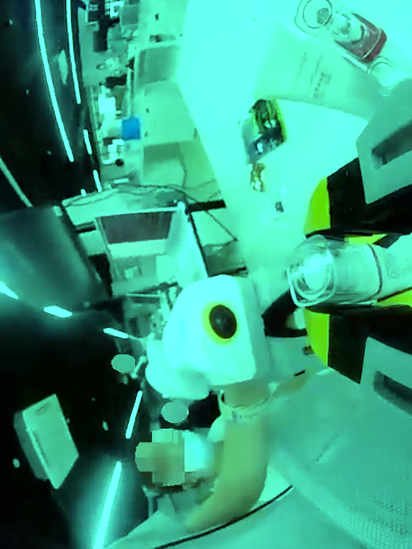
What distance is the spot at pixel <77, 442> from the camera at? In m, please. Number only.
2.54
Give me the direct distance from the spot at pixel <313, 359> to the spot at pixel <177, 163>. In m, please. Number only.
3.77
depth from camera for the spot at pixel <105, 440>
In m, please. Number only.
3.37
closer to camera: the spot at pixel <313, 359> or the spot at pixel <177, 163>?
spot at pixel <313, 359>
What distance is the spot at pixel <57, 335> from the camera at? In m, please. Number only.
2.91
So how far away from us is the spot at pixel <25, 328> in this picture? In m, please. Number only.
2.18
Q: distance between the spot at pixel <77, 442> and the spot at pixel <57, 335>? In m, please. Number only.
1.69
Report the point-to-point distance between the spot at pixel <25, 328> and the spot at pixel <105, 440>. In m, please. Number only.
2.74
